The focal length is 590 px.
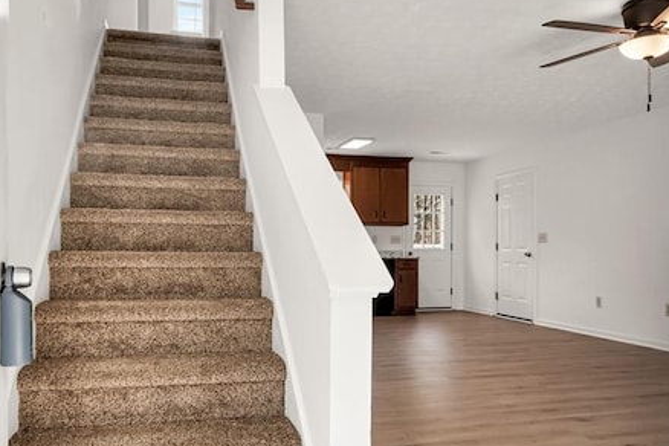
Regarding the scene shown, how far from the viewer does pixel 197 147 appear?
3.45 metres

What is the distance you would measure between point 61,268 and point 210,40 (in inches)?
120

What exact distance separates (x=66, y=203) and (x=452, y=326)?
567 centimetres

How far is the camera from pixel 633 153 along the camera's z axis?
6348 mm

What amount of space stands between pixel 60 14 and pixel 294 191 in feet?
4.93

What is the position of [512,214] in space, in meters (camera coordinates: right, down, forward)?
(2.52, -0.12, 8.41)

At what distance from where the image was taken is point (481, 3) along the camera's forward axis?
3.47 m

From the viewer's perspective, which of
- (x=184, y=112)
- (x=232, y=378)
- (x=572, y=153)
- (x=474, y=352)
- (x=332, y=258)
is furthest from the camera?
(x=572, y=153)

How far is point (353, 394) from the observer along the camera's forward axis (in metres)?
1.64

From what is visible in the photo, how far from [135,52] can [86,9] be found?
88 cm

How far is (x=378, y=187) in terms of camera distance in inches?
346

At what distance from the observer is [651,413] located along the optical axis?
3704mm

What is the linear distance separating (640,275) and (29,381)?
19.6ft

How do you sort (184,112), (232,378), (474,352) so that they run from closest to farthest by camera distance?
(232,378) < (184,112) < (474,352)

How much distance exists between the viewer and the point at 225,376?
6.72 ft

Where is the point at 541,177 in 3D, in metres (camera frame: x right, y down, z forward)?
(2.71, -0.59, 7.81)

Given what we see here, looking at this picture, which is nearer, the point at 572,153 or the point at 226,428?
the point at 226,428

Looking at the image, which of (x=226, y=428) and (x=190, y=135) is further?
(x=190, y=135)

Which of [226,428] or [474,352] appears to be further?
[474,352]

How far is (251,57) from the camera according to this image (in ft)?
10.0

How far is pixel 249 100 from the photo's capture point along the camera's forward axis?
120 inches

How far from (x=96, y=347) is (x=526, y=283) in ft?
22.5

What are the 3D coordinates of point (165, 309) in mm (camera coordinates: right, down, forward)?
(-654, 334, 2250)
